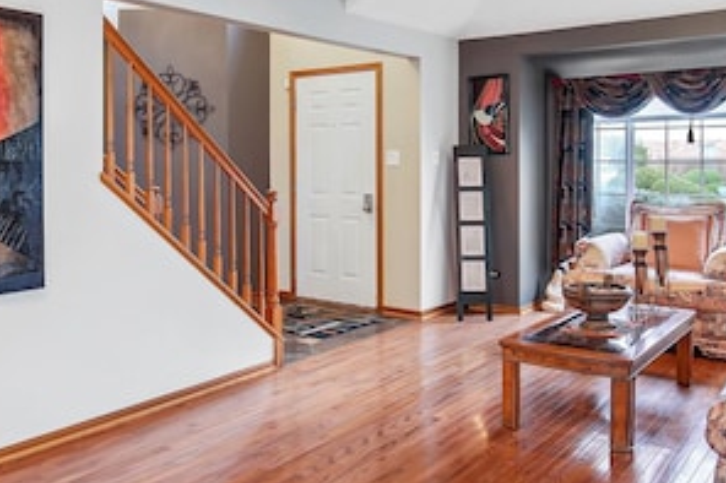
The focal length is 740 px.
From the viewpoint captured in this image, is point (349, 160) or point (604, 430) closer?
point (604, 430)

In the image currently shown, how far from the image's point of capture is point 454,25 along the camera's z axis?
619 centimetres

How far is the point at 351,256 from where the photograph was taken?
676 cm

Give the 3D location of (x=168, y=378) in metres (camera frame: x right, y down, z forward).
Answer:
(-1.07, 0.73, 4.14)

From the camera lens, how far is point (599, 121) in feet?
22.3

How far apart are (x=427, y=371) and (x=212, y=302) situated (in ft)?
4.74

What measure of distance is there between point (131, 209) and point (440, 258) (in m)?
3.33

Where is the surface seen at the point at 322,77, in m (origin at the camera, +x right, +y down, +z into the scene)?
(-0.37, -1.52, 6.71)

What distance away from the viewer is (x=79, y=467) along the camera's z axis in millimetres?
3360

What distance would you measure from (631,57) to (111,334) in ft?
15.6

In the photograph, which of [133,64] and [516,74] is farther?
[516,74]

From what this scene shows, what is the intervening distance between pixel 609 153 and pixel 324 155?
2.63m

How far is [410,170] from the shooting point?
6.28m

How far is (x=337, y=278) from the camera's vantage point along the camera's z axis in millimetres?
6901

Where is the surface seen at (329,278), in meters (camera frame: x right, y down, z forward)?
(-0.31, 0.32, 6.96)

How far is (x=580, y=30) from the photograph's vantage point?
19.7 ft

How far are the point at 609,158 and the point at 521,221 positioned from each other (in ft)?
3.73

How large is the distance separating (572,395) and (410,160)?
8.51 feet

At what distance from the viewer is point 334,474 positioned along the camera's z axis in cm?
329

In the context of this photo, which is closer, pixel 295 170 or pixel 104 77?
pixel 104 77

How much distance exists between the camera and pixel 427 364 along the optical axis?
197 inches
